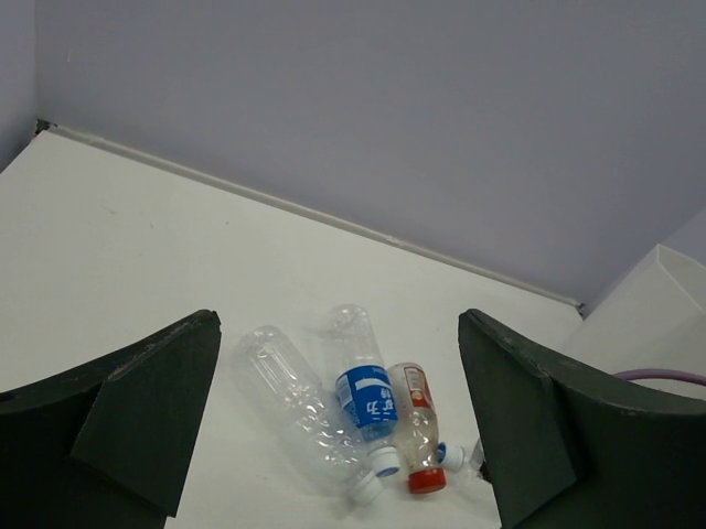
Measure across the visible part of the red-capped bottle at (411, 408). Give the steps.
Real size ≈ 15.0 cm
Opposite edges: (404, 362), (424, 494)
Apparent size = √((424 − 404)² + (494 − 362)²) = 134 px
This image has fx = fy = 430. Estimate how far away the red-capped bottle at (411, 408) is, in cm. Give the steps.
Distance = focal length × real size ÷ apparent size = 430 × 15.0 ÷ 134 = 48.1 cm
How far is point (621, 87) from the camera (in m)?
0.696
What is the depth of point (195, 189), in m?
0.686
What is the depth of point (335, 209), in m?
0.824
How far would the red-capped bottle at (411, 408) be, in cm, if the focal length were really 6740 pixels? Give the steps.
Distance = focal length × real size ÷ apparent size = 6740 × 15.0 ÷ 134 = 754.5 cm
